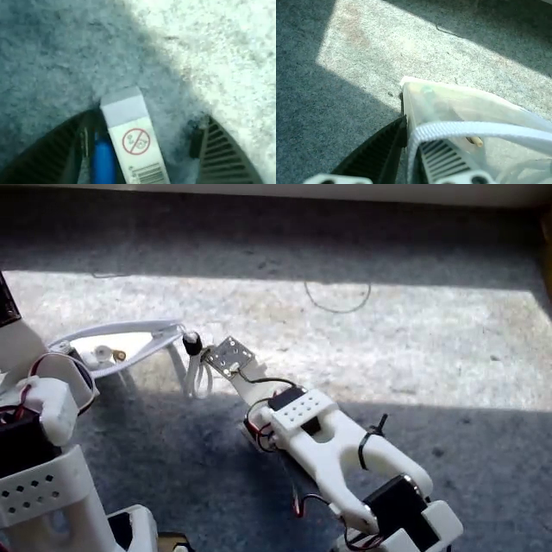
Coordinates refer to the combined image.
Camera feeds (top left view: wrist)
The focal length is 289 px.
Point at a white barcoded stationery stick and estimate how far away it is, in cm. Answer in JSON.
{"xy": [131, 132], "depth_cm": 10.2}
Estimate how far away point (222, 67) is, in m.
0.115
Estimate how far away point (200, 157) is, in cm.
9.6
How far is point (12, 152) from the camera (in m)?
0.119
